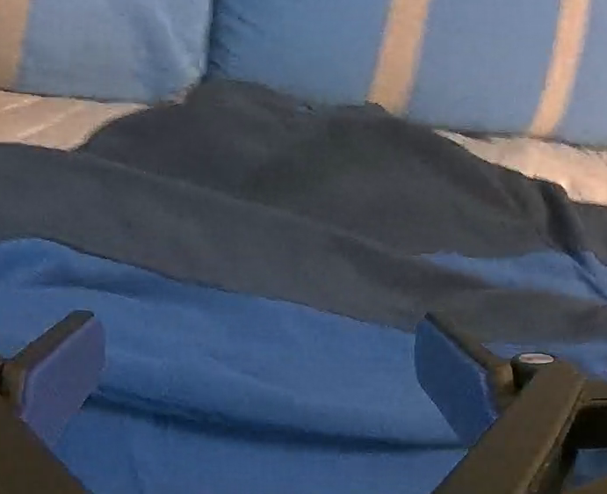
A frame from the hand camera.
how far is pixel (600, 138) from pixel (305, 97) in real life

408 millimetres

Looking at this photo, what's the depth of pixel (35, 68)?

519 millimetres

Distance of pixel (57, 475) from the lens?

70 millimetres

